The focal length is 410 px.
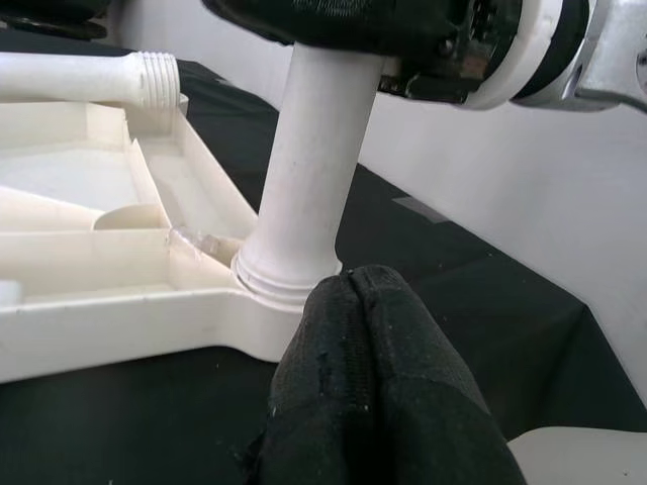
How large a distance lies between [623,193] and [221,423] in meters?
0.343

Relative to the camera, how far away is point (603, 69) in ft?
0.510

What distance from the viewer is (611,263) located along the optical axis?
0.343 m

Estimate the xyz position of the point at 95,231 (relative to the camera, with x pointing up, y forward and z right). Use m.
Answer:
(0.005, 0.196, -0.111)

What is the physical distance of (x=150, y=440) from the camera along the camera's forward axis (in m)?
0.161

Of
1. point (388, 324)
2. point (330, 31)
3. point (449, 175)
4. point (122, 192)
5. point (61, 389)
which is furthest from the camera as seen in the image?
point (449, 175)

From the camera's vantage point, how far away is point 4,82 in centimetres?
31.8

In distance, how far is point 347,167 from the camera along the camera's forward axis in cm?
18.1

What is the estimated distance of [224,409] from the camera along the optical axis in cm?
18.1

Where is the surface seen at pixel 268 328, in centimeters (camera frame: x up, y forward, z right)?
(-4.2, 20.2, -2.9)

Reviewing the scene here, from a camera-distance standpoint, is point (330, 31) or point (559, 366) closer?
point (330, 31)

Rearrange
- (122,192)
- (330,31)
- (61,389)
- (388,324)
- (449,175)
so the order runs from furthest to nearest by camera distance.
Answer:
(449,175) → (122,192) → (61,389) → (330,31) → (388,324)

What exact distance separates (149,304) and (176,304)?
0.012 meters

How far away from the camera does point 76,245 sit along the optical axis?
19.5cm

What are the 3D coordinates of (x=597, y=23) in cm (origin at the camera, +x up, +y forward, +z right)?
(8.0, 14.9, 9.9)

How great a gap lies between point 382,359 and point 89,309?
144 mm

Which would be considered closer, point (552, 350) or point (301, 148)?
point (301, 148)

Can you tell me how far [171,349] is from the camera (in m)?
0.197

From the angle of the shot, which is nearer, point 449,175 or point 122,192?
point 122,192

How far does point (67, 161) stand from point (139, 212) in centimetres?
15.4

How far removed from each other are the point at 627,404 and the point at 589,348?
0.163ft

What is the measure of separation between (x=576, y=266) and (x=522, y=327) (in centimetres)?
9.8

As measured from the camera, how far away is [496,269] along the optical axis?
0.383 meters
